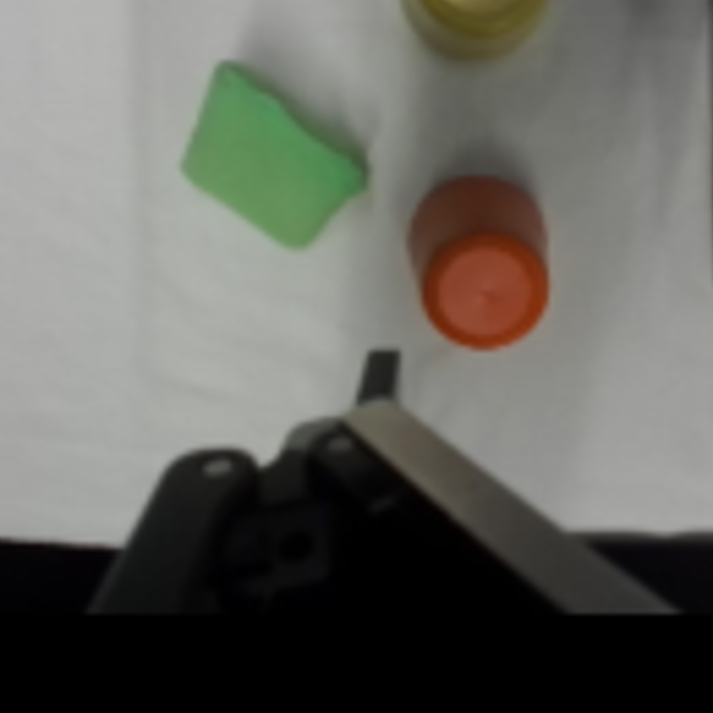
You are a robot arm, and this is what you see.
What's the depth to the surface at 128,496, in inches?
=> Roughly 18.5 in
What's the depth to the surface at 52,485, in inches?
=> Roughly 18.6 in
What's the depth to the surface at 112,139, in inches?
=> Roughly 14.7 in
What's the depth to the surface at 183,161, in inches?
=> Roughly 13.8 in
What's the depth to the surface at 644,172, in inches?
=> Roughly 13.5 in
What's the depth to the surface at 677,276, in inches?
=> Roughly 14.3 in
